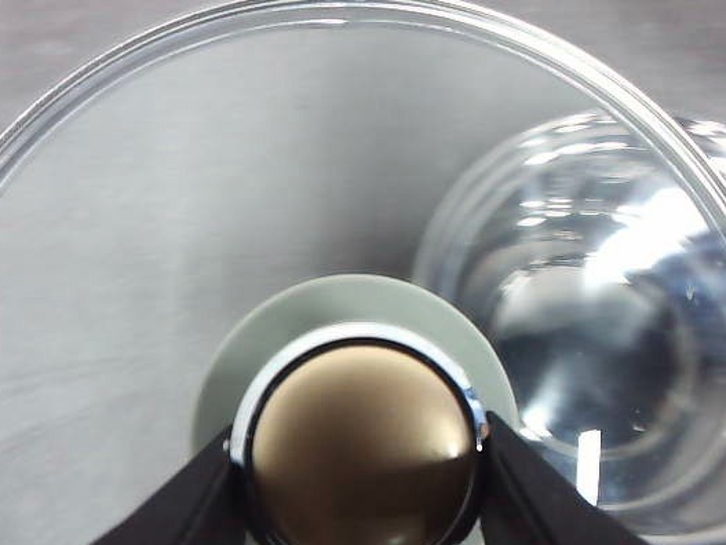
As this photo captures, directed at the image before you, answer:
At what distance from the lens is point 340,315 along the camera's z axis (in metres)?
0.12

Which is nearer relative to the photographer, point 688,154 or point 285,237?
point 688,154

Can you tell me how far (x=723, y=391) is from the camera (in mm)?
397

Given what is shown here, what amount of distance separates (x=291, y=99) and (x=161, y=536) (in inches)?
18.91

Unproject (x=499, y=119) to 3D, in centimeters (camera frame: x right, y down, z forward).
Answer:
(11.2, -12.6, 51.4)

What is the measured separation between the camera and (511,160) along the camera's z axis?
0.35 metres

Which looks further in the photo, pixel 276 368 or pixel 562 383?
pixel 562 383

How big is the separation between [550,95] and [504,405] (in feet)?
1.46

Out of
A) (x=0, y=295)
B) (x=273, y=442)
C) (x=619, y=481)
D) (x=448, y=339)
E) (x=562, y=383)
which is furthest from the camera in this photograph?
(x=0, y=295)

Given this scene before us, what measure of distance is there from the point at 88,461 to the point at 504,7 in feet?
1.61

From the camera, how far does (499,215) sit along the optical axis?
37.8cm

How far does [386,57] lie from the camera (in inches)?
21.13

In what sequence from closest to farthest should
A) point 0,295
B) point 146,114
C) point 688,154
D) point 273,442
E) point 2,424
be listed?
point 273,442 < point 688,154 < point 2,424 < point 0,295 < point 146,114

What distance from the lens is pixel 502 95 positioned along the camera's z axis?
1.710 ft

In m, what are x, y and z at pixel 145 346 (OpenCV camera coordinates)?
(-0.160, 0.054, 0.462)

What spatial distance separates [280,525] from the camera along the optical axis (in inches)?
4.03

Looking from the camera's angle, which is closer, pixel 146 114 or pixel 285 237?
pixel 285 237

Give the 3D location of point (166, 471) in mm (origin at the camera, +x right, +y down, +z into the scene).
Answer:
(-136, 138, 433)

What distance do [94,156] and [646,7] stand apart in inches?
19.03

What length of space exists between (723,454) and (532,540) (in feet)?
1.15

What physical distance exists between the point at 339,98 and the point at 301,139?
0.162ft

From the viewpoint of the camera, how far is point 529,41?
0.524ft

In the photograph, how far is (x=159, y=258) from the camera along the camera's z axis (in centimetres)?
48.4
